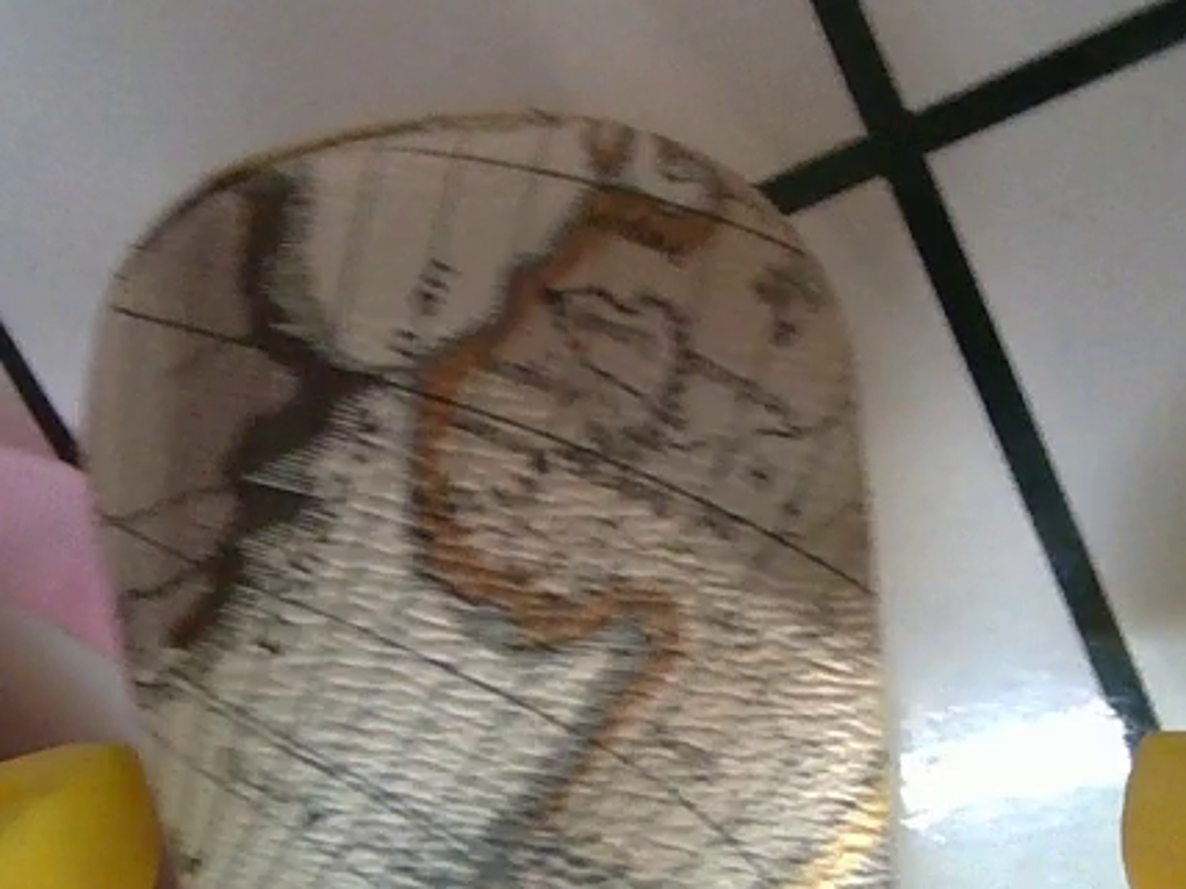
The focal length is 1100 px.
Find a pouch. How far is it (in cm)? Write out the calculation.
Position in the image: (505, 635)
Edge pixels: (120, 614), (875, 567)
Span in the image = sqrt((875 - 120)^2 + (614 - 567)^2) = 756 px
Physical span: about 5.7 cm
Depth = focal length * physical span / span in the image = 1100 * 5.7 / 756 = 8.3 cm
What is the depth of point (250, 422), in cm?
7.6
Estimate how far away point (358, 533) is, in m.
0.076
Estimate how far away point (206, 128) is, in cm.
11.1
